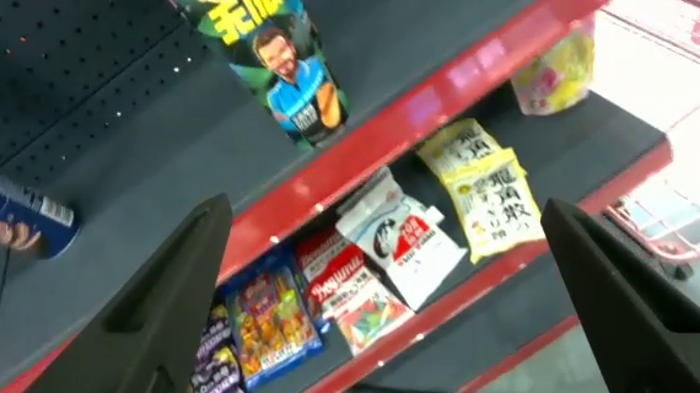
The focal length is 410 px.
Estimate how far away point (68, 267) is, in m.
0.445
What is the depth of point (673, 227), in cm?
102.0
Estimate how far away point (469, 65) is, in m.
0.348
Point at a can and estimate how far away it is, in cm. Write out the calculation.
Pixel: (31, 225)
Endpoints: (3, 244), (26, 189)
Span in pixels = √((26 − 3)² + (244 − 189)²) = 60 px
Physical span ≈ 6.1 cm
Depth = focal length × physical span / span in pixels = 410 × 6.1 / 60 = 41.7 cm
